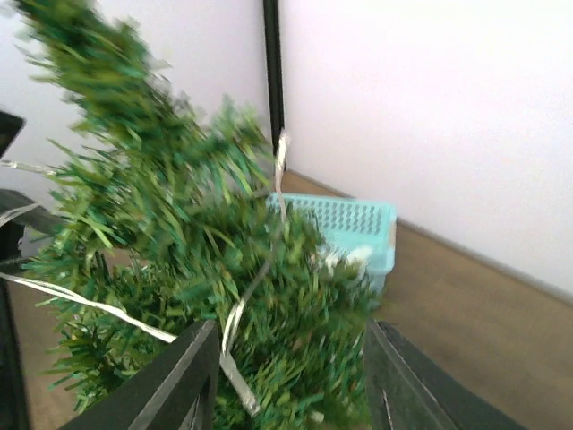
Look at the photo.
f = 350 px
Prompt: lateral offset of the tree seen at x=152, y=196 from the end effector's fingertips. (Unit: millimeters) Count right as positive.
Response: -51

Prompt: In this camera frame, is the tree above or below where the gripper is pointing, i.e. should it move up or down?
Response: up

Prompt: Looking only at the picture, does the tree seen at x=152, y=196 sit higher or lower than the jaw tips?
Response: higher

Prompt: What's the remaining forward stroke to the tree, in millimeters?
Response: 48

